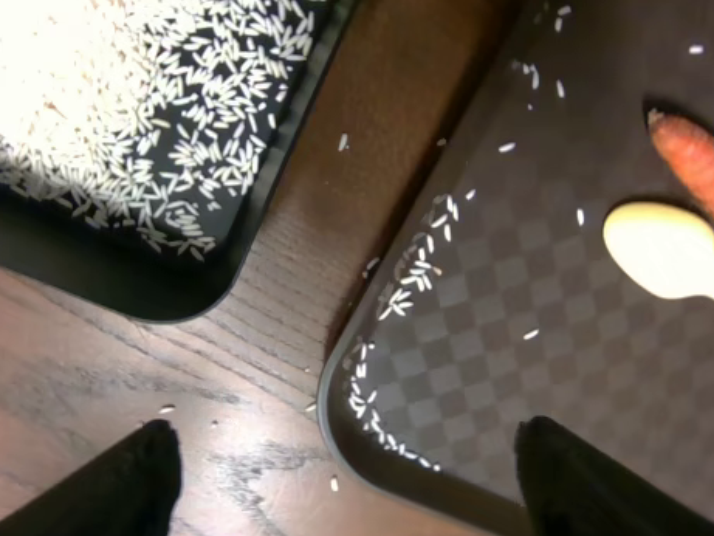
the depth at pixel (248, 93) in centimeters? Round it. Depth: 18cm.
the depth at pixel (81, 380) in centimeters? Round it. It's about 20cm away.
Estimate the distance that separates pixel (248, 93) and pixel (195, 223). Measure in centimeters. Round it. Estimated: 5cm.
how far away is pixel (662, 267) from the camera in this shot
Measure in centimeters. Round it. Roughly 20cm from the viewpoint.
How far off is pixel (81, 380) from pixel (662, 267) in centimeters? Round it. That's roughly 24cm.
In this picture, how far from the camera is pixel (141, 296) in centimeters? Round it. Depth: 18cm.
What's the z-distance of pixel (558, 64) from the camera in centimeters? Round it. 18cm, roughly.
